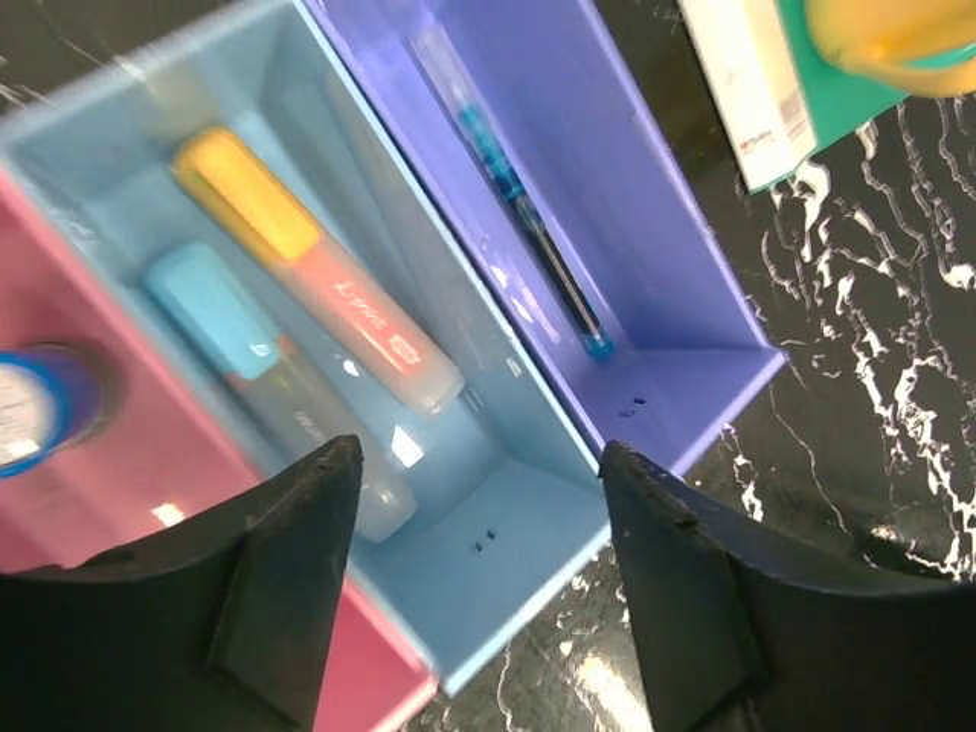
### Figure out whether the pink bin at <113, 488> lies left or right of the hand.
left

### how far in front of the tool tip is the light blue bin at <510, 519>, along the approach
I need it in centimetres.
approximately 1.3 centimetres

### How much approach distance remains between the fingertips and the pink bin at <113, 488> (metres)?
approximately 0.011 metres

